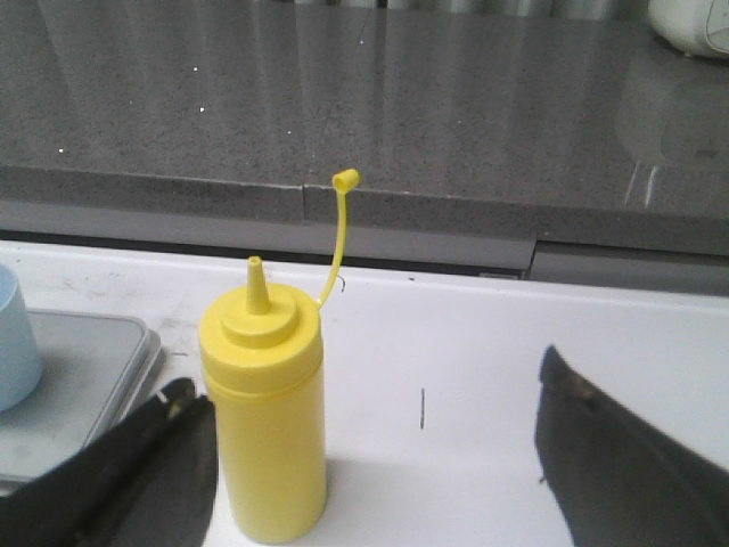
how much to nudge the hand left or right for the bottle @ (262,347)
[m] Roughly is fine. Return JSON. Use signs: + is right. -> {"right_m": -0.05}
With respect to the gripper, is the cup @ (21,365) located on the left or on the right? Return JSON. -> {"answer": "left"}
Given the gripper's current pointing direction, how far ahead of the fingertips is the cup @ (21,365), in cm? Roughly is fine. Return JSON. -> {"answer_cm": 22}
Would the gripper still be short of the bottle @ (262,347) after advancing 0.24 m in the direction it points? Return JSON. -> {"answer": false}
